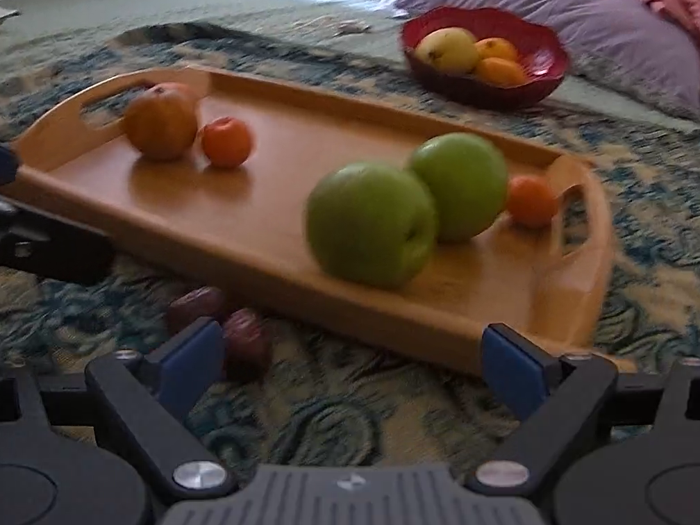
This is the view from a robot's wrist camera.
- the grey pillow depth value: 32.6in.
- gripper opening for the green apple seen at column 369, row 214: 2.2in.
- farther one between the red bowl and the wooden tray: The red bowl.
- range to the green apple seen at column 369, row 214: 8.2in.
